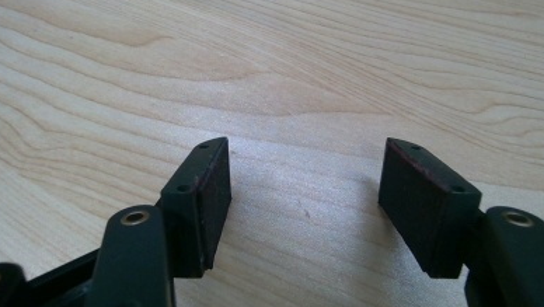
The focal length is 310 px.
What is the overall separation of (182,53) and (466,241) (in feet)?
0.441

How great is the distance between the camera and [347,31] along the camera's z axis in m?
0.152

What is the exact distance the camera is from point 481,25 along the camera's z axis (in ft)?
0.503

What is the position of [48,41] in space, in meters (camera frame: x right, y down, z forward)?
(-0.109, -0.055, 0.151)

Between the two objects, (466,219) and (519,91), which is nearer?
(466,219)

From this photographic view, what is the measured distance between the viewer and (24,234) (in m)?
0.106

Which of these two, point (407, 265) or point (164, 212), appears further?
point (407, 265)

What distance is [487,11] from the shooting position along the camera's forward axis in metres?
0.158

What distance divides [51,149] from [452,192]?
0.139 m

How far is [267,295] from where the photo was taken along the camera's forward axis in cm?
9.5

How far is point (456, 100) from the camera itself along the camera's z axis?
13.1 centimetres

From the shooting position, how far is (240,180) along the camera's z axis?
0.114 m

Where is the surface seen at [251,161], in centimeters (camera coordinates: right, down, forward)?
(-0.8, 0.3, 11.8)

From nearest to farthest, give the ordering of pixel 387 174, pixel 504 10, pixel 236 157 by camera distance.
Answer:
pixel 387 174 → pixel 236 157 → pixel 504 10

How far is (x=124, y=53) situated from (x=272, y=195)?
10.1 cm

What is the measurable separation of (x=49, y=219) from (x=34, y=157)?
0.093 ft

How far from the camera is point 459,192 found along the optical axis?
64 mm

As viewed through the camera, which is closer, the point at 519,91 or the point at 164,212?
the point at 164,212

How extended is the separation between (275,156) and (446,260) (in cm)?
6.7

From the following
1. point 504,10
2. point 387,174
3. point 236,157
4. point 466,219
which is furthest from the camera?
point 504,10

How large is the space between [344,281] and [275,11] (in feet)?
0.436

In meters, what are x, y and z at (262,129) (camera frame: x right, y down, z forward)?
(-0.004, -0.010, 0.125)

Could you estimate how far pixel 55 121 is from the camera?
0.128 meters
